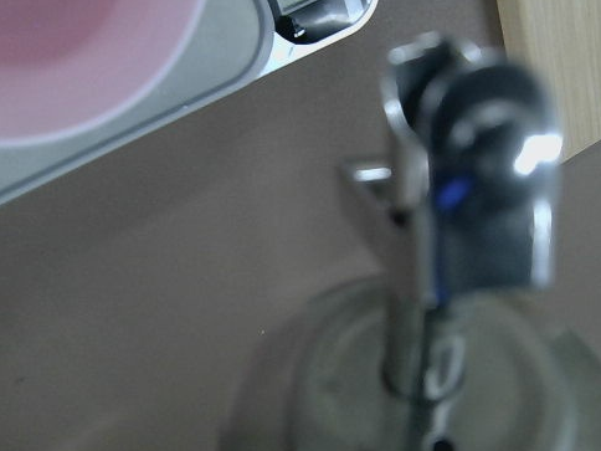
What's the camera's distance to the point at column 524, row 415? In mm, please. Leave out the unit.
131

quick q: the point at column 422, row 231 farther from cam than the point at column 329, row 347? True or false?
False.

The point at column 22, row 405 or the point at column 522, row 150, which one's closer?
point at column 522, row 150

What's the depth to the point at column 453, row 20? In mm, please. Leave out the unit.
272

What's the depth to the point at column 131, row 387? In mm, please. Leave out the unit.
278

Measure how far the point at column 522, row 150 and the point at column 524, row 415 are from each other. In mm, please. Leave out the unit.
68

